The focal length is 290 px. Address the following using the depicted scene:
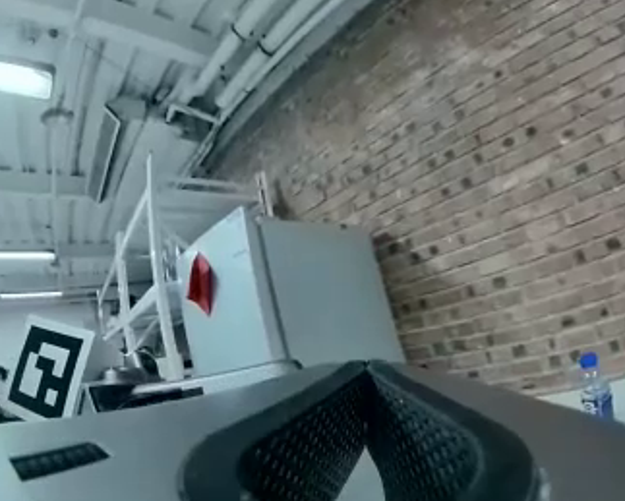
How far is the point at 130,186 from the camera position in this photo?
2416mm

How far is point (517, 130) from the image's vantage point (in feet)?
2.404

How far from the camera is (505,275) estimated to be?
798 mm

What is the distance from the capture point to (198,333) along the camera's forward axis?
3.108ft

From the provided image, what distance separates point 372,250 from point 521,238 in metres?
0.527

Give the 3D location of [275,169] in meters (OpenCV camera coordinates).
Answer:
(-0.217, -0.458, 1.637)

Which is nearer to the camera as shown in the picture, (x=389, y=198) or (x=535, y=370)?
(x=535, y=370)

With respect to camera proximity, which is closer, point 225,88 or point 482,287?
point 482,287

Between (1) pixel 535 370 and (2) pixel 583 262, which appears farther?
(1) pixel 535 370

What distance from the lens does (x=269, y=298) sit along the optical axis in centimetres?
70.9

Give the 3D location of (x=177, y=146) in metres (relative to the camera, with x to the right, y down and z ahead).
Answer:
(-1.003, -0.734, 2.010)

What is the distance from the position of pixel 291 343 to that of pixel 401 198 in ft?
2.220

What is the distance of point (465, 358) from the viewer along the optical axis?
35.76 inches

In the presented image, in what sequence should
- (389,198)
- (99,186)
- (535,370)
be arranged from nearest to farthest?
(535,370) → (389,198) → (99,186)

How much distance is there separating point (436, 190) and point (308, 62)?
1057 millimetres

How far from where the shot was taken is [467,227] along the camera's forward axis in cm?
88.4

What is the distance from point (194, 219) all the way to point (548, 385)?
69.50 inches

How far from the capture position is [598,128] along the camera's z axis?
1.808 ft

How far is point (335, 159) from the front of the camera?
4.273 ft

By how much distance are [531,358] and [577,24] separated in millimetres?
1109

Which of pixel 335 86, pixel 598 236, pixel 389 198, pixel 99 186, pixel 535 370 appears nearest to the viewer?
pixel 598 236

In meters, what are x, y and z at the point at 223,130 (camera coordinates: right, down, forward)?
(-0.674, -0.863, 2.047)

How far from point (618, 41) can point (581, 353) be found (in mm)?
978
